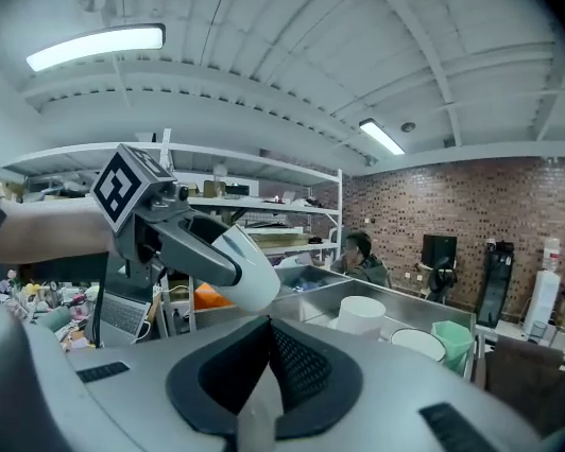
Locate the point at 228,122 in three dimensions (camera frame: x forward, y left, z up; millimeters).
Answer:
(1783, 656, 1322)

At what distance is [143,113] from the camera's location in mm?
1245

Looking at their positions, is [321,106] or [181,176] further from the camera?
[181,176]

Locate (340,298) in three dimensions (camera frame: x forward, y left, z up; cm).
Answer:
(41.9, -16.8, -20.6)

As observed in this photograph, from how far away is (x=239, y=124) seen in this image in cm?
185.8

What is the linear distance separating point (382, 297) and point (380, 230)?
125.47 inches

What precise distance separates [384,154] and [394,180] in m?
0.595

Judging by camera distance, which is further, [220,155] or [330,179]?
[330,179]

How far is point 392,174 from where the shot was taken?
2858mm

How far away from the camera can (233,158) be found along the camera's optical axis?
1292mm

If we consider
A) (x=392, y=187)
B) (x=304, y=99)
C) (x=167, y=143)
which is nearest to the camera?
(x=167, y=143)

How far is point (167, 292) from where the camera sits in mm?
977

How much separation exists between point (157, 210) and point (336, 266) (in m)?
1.213

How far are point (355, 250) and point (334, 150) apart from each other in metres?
2.349

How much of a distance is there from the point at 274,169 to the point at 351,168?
2.222 metres

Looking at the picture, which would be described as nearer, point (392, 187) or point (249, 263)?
point (249, 263)

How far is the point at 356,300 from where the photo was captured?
275 mm

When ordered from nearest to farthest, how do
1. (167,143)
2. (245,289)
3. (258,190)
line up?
(245,289) < (167,143) < (258,190)

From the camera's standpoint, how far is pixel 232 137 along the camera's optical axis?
201.1 cm

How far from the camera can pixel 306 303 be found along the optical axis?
1.183 feet

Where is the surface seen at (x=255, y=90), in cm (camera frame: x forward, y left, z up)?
(147.8, 27.4, 150.6)

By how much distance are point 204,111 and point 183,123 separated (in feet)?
0.960

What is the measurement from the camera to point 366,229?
327.6 cm
